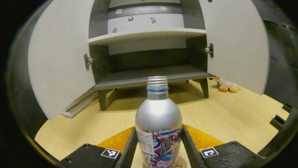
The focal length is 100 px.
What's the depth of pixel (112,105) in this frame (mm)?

Approximately 417 mm.

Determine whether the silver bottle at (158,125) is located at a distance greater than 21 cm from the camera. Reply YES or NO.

NO

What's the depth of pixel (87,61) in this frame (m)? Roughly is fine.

Its depth is about 0.29 m.

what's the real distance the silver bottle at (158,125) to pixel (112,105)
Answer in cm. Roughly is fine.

37 cm or so.

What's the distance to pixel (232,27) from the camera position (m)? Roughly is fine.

Looks like 0.16 m.

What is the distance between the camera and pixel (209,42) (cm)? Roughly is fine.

It's roughly 28 cm from the lens.

